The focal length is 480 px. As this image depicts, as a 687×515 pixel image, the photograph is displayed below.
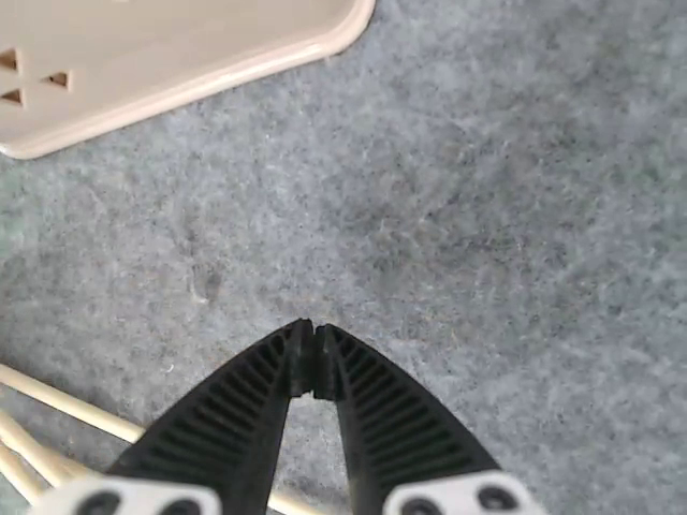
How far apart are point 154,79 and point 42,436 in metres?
0.134

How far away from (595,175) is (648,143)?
0.015 metres

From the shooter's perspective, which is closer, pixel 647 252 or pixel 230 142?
pixel 647 252

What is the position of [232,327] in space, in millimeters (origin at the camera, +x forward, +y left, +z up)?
(157, 39, -23)

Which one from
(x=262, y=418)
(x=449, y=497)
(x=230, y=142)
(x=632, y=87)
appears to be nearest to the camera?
(x=449, y=497)

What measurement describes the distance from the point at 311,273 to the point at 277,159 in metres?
0.037

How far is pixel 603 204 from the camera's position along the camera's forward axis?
0.430 feet

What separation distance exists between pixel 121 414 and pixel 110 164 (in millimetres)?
86

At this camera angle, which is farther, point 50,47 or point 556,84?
point 556,84

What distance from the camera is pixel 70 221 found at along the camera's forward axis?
16.8 centimetres

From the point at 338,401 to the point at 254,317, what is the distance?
5.5 cm

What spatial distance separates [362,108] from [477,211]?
0.045 metres

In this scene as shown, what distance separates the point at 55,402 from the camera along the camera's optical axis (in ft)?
0.564

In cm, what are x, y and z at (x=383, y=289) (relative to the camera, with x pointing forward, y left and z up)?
(14.6, -0.9, -0.9)

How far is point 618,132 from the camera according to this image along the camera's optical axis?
129 mm

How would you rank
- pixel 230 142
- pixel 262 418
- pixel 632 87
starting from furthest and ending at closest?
1. pixel 230 142
2. pixel 632 87
3. pixel 262 418

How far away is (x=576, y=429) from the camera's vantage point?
0.137 metres

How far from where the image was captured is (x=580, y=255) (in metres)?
0.133

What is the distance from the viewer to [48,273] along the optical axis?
171 mm

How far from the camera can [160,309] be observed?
0.533ft

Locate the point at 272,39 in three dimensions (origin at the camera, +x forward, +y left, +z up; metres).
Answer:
(0.134, 0.023, 0.061)

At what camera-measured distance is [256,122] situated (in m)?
0.151

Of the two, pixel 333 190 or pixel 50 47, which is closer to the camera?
pixel 50 47
